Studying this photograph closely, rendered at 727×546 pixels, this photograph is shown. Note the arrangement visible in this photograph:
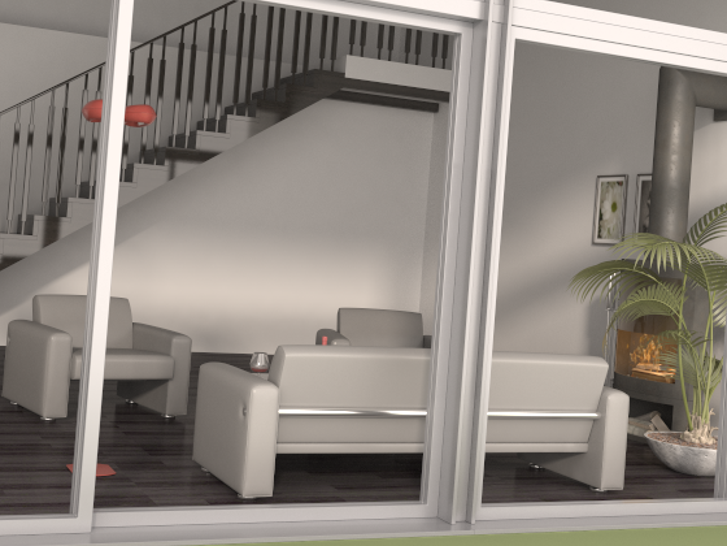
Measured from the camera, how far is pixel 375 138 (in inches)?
482

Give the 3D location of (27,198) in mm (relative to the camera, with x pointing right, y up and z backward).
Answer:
(-2882, 642, -9832)

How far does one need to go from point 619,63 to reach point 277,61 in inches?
125

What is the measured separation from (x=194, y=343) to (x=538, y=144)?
3.92 metres

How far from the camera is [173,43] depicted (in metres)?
12.3

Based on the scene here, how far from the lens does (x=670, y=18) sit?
895 cm

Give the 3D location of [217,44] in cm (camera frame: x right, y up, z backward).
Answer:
(-160, 250, -1249)

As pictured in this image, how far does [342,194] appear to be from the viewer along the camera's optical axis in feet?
39.7

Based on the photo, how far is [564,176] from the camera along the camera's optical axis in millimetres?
10170

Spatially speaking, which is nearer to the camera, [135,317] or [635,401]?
[635,401]

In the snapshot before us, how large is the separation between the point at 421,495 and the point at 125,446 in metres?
1.93

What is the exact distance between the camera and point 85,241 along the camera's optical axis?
11.0 meters

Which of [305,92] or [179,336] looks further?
[305,92]

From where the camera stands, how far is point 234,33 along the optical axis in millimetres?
12561

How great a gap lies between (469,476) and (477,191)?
125 cm

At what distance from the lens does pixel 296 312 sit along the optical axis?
39.3 ft

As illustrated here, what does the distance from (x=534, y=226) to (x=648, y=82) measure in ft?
6.31

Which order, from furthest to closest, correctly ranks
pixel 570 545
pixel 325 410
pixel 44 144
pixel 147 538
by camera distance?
1. pixel 44 144
2. pixel 325 410
3. pixel 570 545
4. pixel 147 538

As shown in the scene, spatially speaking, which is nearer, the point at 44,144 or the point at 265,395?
the point at 265,395

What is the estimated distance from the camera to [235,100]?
415 inches

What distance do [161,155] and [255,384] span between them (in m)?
5.59

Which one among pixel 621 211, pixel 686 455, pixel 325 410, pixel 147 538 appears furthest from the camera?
pixel 621 211

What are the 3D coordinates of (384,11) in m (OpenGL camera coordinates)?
(0.09, 1.13, -4.91)
